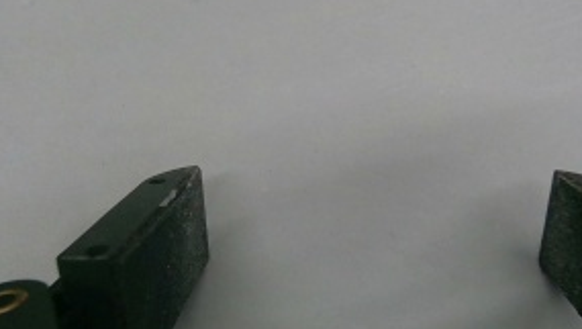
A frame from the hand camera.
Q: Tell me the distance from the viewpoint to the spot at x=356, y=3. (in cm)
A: about 14.8 cm
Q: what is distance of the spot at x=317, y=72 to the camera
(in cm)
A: about 14.2 cm
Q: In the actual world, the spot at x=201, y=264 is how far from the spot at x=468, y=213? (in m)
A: about 0.074 m
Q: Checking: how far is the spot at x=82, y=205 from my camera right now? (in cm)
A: about 13.1 cm
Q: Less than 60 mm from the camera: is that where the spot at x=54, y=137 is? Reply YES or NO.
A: NO
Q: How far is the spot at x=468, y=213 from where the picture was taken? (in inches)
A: about 4.7 in
